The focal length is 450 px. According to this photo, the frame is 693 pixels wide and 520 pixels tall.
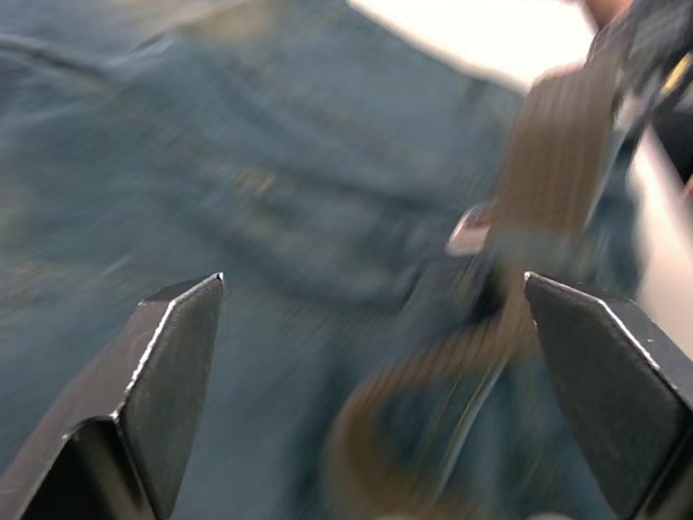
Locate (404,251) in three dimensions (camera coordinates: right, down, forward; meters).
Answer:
(0.028, -0.004, 0.222)

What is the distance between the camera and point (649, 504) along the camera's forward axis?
0.07 meters

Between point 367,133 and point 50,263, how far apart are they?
0.617ft

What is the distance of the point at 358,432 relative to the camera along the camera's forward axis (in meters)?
0.16

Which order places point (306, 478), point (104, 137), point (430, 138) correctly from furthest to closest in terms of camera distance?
point (430, 138) > point (104, 137) > point (306, 478)

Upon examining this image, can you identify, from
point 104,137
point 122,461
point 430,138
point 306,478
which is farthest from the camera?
point 430,138

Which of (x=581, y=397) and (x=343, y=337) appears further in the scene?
(x=343, y=337)

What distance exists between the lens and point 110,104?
230 millimetres

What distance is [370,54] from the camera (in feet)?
1.15

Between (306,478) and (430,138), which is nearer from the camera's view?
(306,478)

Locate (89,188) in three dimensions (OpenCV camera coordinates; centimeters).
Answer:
(-11.4, -3.2, 19.6)

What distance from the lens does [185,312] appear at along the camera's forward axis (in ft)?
0.26

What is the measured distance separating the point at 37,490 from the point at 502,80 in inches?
16.53

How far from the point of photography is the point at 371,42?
36.7 cm

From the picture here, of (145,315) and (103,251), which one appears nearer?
(145,315)

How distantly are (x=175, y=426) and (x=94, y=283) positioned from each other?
0.407 feet

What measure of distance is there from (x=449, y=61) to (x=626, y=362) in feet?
1.22

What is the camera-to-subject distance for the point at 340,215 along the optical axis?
22.6 centimetres

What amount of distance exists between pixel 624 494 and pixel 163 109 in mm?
249

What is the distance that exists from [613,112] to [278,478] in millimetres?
171

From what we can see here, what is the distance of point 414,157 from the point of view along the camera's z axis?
28.0cm

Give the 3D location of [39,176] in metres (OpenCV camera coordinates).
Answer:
(-0.135, -0.036, 0.192)

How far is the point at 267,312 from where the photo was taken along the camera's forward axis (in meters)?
0.18
